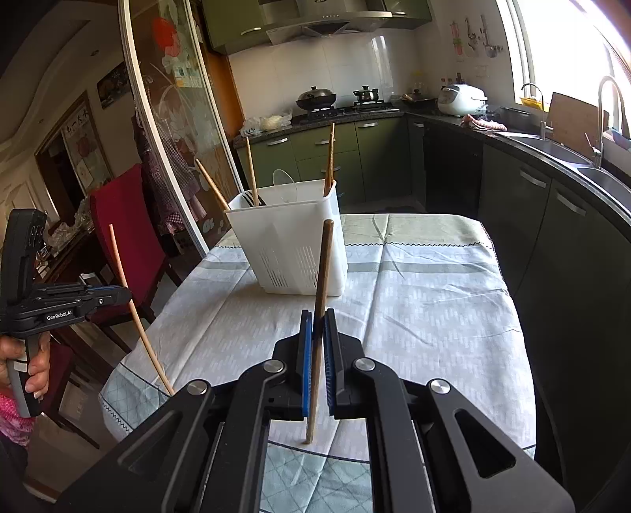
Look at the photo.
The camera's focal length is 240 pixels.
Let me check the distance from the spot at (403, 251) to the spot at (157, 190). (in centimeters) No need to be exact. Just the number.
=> 121
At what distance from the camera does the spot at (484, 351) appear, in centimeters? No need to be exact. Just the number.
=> 22
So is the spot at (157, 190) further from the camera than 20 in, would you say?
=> yes
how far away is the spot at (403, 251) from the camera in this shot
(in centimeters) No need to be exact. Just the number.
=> 40
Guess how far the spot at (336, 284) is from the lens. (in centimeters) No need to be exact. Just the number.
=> 33
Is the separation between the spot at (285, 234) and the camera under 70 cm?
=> yes
